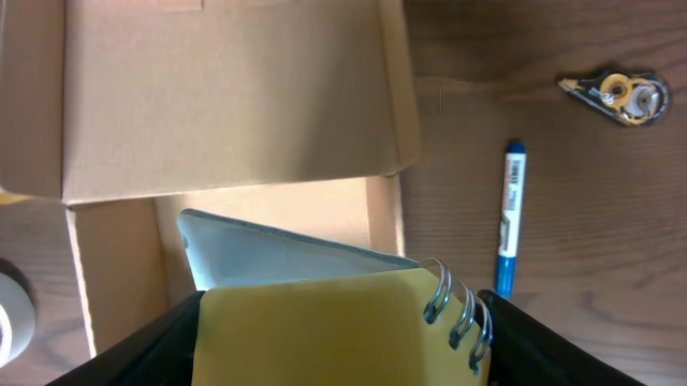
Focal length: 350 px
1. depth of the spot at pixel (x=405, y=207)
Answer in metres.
0.310 metres.
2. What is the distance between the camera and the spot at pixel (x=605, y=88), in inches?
11.8 inches.
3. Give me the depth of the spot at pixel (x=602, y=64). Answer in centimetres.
30.8 centimetres.
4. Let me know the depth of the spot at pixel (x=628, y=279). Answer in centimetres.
33.8 centimetres.
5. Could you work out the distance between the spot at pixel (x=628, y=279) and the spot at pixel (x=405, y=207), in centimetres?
23.8 centimetres.
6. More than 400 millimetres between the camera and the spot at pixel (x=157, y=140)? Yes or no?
No.
